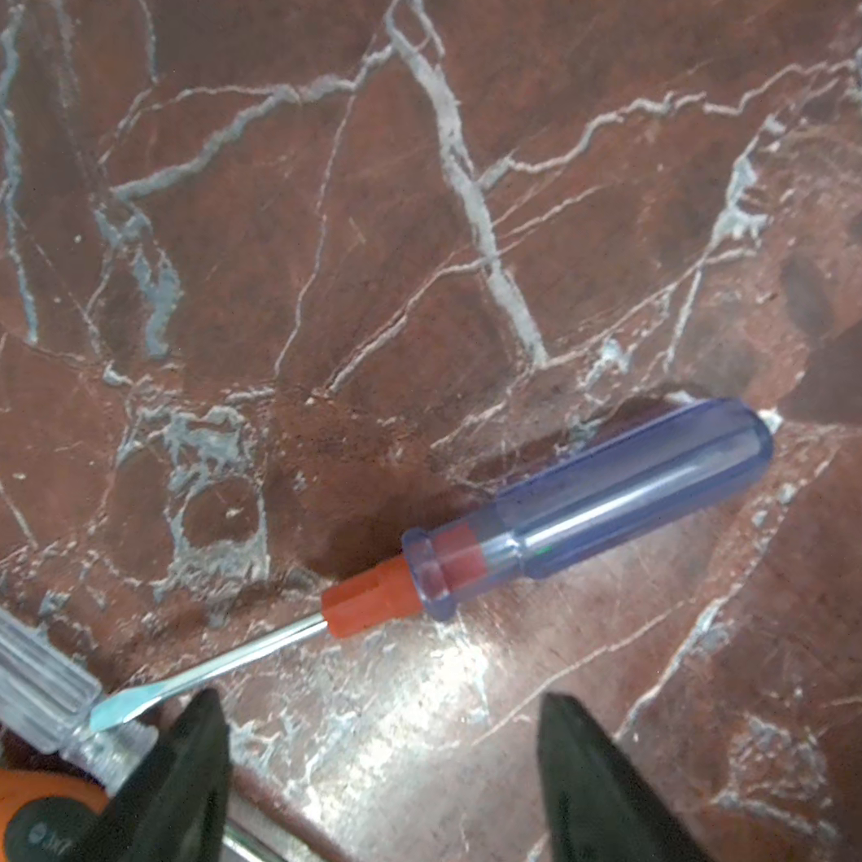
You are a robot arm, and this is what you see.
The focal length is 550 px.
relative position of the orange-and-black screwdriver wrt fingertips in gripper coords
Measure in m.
0.087 metres left, 0.047 metres down, 0.011 metres forward
